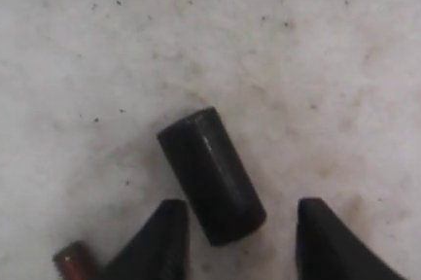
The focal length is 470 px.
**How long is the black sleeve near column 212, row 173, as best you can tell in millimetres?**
35

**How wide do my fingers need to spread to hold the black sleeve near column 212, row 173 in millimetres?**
17

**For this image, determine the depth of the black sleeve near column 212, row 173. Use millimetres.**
123

